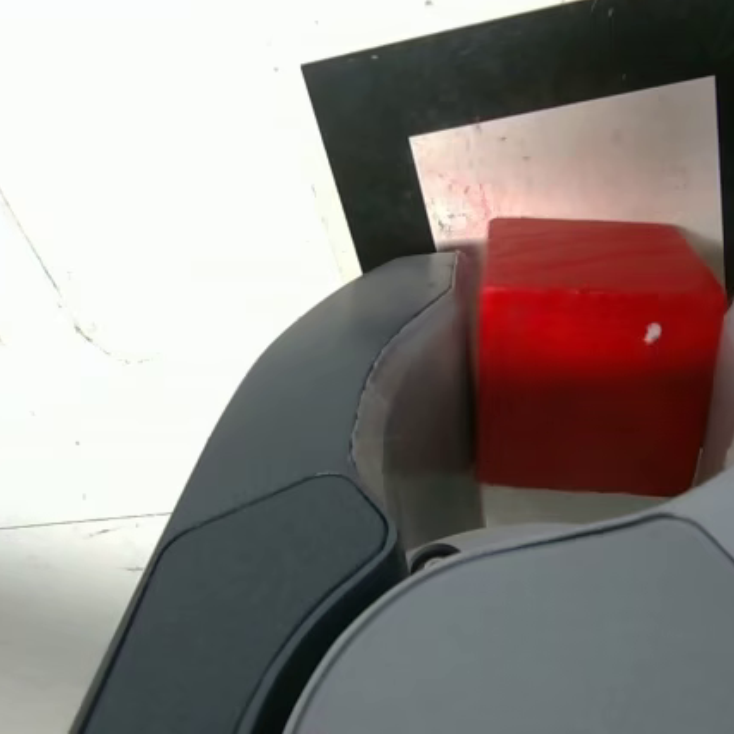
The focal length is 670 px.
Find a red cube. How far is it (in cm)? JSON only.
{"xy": [593, 354], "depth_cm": 10.9}
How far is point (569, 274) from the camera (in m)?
0.11
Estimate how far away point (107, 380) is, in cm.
17.6
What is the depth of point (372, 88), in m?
0.14
